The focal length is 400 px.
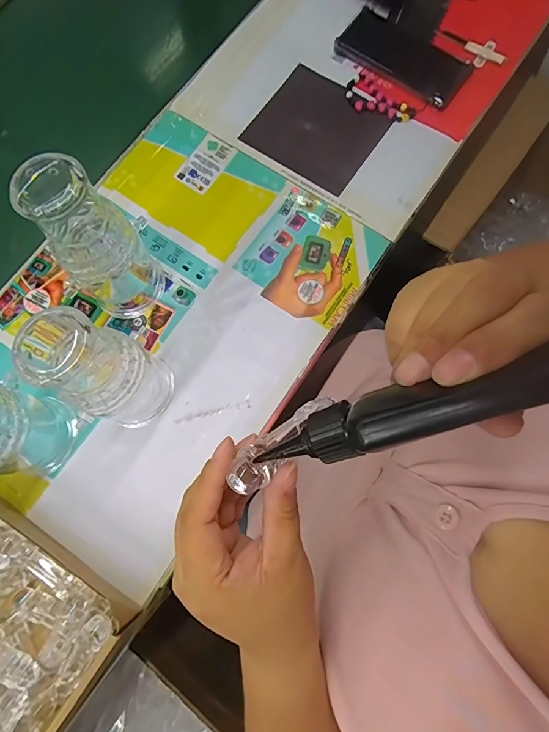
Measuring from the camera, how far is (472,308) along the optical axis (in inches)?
5.83

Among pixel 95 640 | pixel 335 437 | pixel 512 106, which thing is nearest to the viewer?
pixel 335 437

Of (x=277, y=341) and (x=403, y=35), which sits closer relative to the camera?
(x=277, y=341)

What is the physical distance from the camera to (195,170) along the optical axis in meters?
0.481

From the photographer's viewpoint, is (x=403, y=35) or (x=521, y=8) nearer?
(x=403, y=35)

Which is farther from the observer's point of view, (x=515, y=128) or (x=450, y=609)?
(x=515, y=128)

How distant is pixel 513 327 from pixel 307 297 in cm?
31.1

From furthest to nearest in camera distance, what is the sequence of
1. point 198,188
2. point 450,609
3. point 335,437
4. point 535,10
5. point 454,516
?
point 535,10
point 198,188
point 454,516
point 450,609
point 335,437

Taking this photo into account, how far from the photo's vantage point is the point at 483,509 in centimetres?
23.6

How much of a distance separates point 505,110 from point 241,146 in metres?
0.521

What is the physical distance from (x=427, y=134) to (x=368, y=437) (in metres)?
0.482

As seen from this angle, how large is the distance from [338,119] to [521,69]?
371 mm

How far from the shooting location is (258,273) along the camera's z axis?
1.472ft

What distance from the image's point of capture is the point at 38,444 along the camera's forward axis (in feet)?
1.264

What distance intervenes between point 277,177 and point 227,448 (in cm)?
38.2

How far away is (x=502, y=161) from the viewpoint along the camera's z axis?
76.6 cm

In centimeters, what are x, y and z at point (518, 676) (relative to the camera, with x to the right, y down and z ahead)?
(11.2, 14.2, 18.2)

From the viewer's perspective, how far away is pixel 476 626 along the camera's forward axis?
0.203m

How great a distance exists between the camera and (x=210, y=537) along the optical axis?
0.194 meters

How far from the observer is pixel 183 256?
45.7cm

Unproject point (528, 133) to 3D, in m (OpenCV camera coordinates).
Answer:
(0.456, -0.418, 0.714)

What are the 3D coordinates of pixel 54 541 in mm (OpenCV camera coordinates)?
(-212, 169, 383)

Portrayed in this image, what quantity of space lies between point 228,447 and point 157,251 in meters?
0.324
